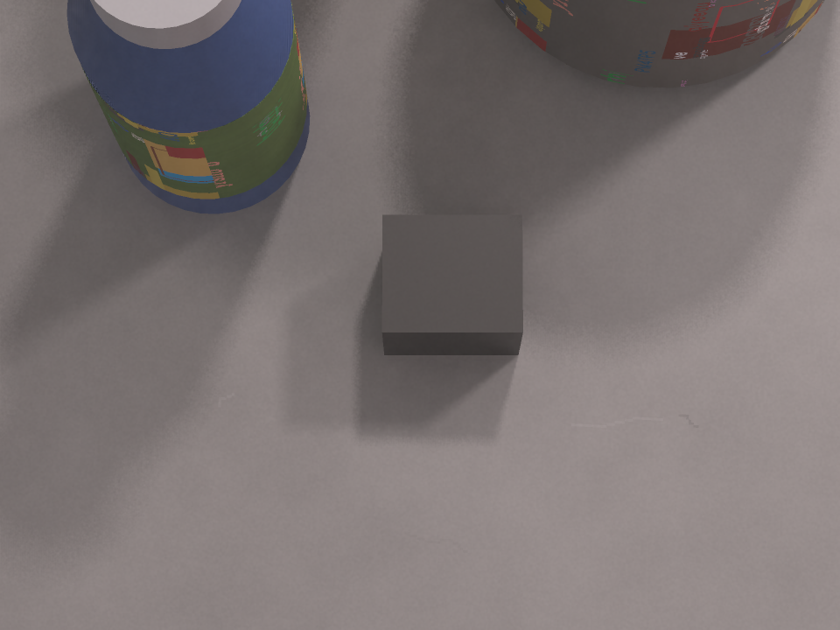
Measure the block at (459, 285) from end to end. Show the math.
True span ≈ 2.9 cm
Edges: (382, 285), (522, 285)
Span in pixels = 522 − 382 = 140 px
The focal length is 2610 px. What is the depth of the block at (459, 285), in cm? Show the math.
Depth = focal length × true span ÷ span in pixels = 2610 × 2.9 ÷ 140 = 54.1 cm
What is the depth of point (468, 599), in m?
0.563
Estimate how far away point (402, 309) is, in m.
0.546
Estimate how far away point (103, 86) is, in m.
0.496
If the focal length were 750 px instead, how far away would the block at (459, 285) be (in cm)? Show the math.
Depth = focal length × true span ÷ span in pixels = 750 × 2.9 ÷ 140 = 15.5 cm
